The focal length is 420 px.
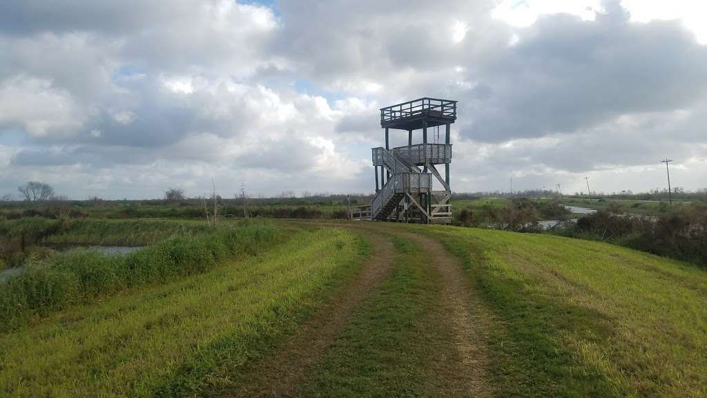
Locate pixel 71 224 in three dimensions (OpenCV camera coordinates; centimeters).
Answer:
(-2634, 242, 3956)

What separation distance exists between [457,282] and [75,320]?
8243 mm

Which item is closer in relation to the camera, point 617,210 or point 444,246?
point 444,246

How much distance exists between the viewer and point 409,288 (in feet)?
30.9

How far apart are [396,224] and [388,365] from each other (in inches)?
709

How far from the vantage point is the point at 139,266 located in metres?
12.1

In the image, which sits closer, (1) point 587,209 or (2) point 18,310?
(2) point 18,310

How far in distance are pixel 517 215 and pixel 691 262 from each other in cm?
1320

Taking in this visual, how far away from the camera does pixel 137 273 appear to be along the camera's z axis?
1187cm

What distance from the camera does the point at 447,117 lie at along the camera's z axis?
27469 millimetres

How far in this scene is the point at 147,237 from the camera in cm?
3428

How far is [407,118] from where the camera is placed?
27.8m

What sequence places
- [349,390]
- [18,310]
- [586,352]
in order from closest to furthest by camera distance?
[349,390], [586,352], [18,310]

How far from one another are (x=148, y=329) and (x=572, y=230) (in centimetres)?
2875

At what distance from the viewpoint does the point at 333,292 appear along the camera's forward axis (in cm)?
930

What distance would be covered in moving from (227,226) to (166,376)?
15.0 metres

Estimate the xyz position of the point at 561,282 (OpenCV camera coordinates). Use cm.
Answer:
(508, 203, 1033)

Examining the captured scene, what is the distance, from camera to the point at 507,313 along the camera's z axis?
774cm

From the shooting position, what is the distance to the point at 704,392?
4867 millimetres

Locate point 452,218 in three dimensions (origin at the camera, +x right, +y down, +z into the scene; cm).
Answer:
(735, 146, 3142)

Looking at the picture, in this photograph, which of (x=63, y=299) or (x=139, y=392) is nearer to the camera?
(x=139, y=392)

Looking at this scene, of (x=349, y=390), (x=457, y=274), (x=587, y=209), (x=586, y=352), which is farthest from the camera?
(x=587, y=209)

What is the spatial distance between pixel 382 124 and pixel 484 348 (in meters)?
24.2
